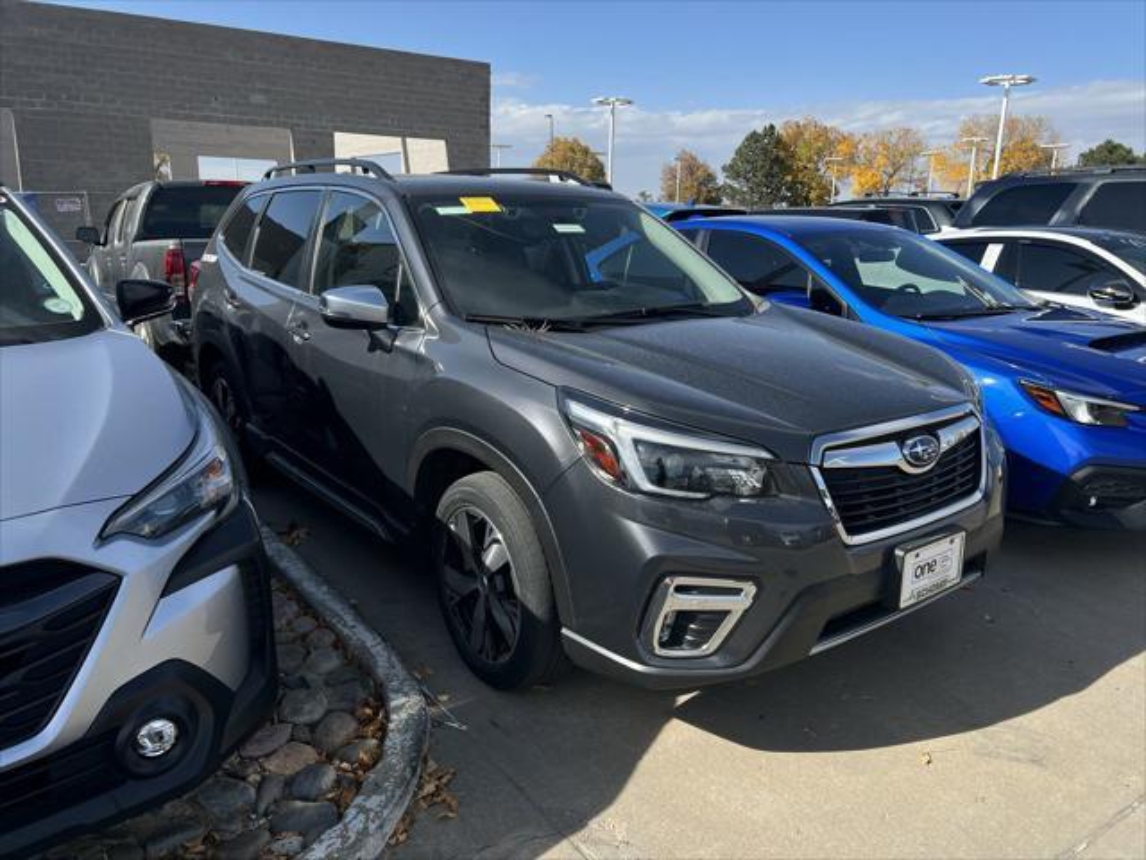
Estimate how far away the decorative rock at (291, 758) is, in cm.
270.3
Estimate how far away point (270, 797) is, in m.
2.56
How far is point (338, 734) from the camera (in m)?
2.82
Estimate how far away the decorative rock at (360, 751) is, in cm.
272.7
